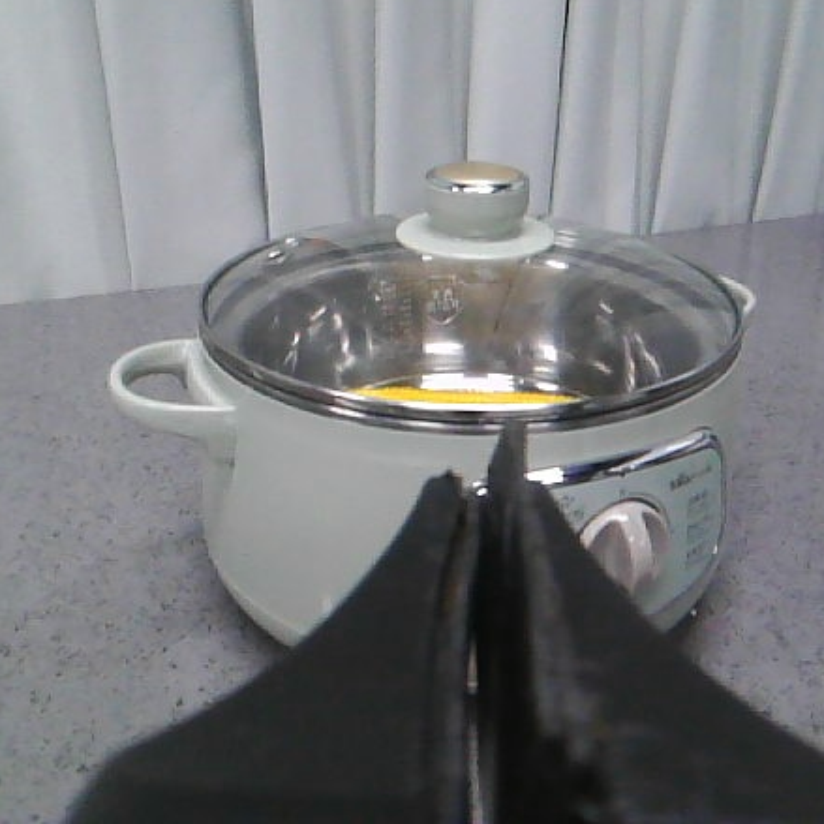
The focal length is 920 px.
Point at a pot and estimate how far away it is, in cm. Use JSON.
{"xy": [378, 406], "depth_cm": 31.1}
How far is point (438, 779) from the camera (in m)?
0.063
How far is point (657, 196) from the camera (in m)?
0.981
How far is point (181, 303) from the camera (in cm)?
76.1
